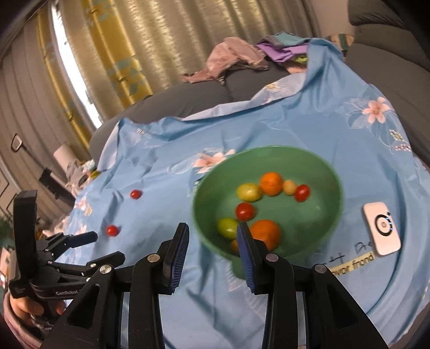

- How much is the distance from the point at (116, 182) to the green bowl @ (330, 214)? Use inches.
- I'd say 24.6 inches.
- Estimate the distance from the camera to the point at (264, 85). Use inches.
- I'd estimate 21.4 inches.
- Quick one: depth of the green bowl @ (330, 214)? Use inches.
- Estimated at 6.9 inches.
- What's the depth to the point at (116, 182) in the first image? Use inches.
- Its depth is about 21.1 inches.
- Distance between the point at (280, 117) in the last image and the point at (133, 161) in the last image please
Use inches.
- Somewhere around 21.5 inches.
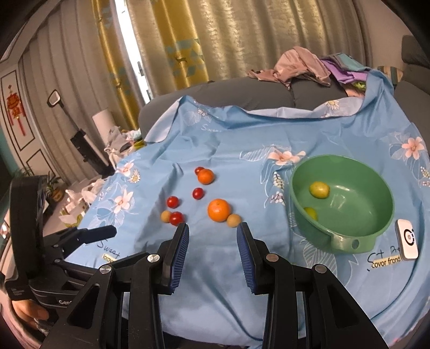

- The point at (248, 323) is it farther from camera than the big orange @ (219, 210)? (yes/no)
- No.
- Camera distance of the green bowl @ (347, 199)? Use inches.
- The camera is 10.4 inches from the green bowl @ (347, 199).
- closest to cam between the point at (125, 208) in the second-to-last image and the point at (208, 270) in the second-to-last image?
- Going with the point at (208, 270) in the second-to-last image.
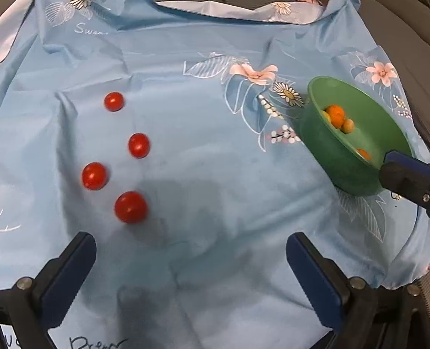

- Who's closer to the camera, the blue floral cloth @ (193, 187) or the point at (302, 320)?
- Should be the point at (302, 320).
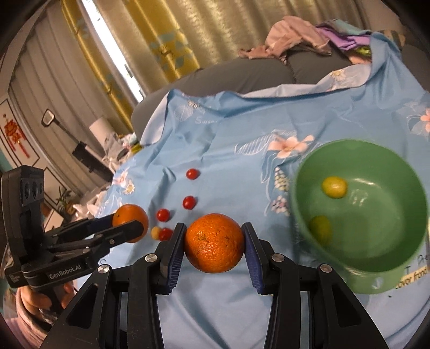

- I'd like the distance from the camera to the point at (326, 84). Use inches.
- Close to 15.0 inches.
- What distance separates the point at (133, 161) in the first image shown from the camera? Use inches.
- That's 22.7 inches.
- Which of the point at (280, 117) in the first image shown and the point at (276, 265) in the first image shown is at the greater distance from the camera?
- I'd go with the point at (280, 117) in the first image shown.
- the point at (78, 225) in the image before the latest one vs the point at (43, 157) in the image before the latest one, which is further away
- Farther: the point at (43, 157) in the image before the latest one
